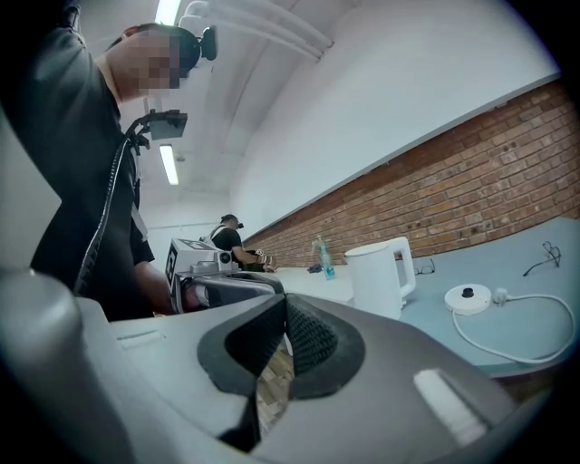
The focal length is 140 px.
What distance is the kettle located at column 381, row 277 from the camera at (m)? A rough figure will do.

0.3

camera to the spot at pixel column 298, row 263 distance pls
[m] A rough figure will do.

1.7

In the actual world, the spot at pixel column 210, row 222 is how far from the kettle located at column 381, row 277 (m)? A rough figure will do.

4.0

How far is the spot at pixel column 176, row 205 from me, looking through this camera (m)? A rough figure will do.

3.1

